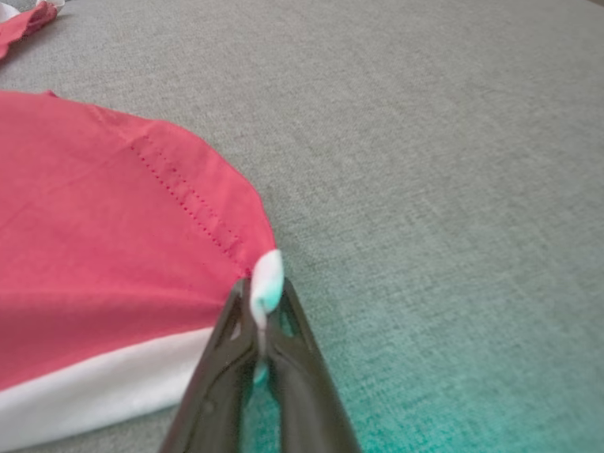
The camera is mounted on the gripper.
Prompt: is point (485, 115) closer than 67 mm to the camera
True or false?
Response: False.

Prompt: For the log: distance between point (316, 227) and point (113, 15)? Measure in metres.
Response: roughly 0.203 m

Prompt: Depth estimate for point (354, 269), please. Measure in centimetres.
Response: Maybe 10.6 cm.

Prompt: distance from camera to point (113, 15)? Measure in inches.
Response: About 8.9 in from the camera.

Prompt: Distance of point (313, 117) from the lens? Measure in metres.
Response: Maybe 0.150 m.

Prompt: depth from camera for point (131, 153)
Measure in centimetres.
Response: That's 12.1 cm.

